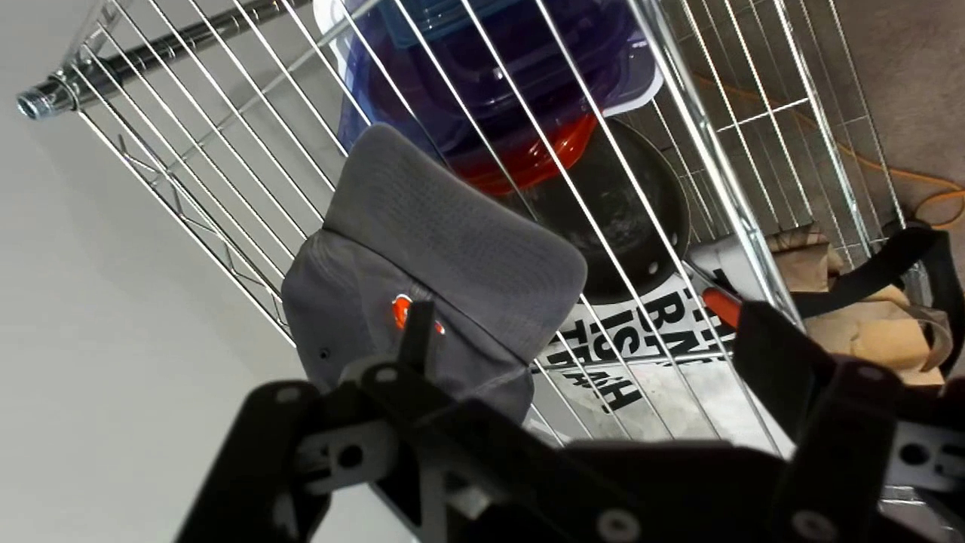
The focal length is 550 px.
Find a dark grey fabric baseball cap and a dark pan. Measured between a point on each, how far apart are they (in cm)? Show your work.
Dark grey fabric baseball cap: pixel (417, 240), depth ≈ 29.3 cm
Dark pan: pixel (598, 174), depth ≈ 60.3 cm
Offset across the image ≈ 18.2 cm
Depth offset = 60.3 - 29.3 = 31.0 cm
Total distance = sqrt(offset across the image^2 + depth offset^2) = sqrt(18.2^2 + 31.0^2) = 35.9 cm
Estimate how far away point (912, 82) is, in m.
1.036
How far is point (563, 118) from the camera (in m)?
0.421
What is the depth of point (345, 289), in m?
0.339
